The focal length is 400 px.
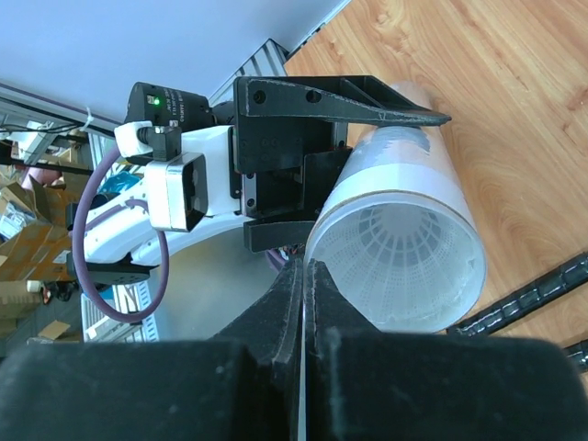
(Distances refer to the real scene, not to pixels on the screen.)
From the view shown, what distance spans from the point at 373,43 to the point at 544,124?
0.257 meters

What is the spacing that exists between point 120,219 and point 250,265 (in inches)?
9.33

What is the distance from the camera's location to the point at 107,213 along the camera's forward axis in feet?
1.504

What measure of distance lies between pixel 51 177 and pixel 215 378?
105.63 inches

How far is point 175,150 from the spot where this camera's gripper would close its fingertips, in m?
0.128

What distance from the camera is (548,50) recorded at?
0.412m

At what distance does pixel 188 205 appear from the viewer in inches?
9.26

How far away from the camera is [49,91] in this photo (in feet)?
2.044

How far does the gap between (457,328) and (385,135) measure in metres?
0.286

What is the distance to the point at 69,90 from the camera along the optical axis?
636 mm

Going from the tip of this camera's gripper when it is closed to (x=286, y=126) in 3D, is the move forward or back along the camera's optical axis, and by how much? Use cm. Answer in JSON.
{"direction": "forward", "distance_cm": 11.4}

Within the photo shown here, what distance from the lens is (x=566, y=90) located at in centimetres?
39.8

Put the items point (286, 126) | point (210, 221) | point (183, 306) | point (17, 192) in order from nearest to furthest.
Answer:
point (286, 126) → point (210, 221) → point (183, 306) → point (17, 192)

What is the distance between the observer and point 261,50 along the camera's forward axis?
0.688 meters

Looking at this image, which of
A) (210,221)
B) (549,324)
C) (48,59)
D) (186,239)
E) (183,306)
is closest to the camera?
(549,324)

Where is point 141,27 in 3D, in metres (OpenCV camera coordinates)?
(-0.225, -0.286, 0.583)

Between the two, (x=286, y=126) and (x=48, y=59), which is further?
(x=48, y=59)

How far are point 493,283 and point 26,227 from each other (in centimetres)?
242.2

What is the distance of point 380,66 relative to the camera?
53.9 centimetres

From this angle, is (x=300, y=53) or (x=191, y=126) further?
(x=300, y=53)

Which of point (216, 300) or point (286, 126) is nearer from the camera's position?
point (286, 126)

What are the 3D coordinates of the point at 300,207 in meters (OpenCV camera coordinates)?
(0.005, -0.010, 0.294)

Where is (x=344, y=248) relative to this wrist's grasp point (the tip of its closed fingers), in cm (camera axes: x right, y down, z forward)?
(2.4, -0.5, 1.6)

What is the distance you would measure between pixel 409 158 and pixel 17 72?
2.106ft

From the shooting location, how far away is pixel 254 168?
26.1cm

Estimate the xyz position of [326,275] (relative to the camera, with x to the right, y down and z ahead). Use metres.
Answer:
(0.010, 0.016, 0.117)

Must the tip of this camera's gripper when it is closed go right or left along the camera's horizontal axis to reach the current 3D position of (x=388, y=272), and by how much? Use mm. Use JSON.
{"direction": "right", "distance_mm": 43}
